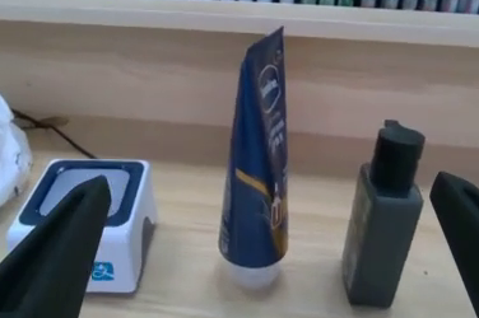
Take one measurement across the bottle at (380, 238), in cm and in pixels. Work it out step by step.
Physical size: about 14.2 cm
Edges: (367, 306), (402, 126)
Size in pixels = sqrt((402 - 367)^2 + (306 - 126)^2) = 183 px
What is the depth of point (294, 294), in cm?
34.6
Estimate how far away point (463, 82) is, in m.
0.558
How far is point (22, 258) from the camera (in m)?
0.086
